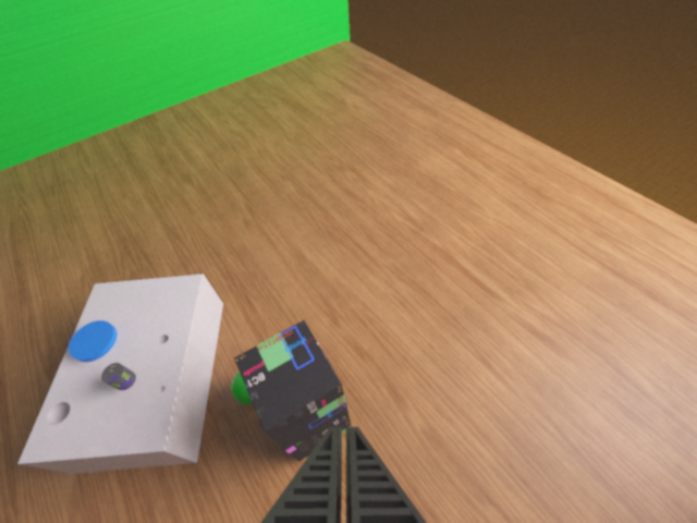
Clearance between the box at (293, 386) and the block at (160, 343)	8 cm
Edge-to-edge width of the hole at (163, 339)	1 cm
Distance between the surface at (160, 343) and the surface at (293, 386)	21 cm
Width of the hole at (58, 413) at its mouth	2 cm
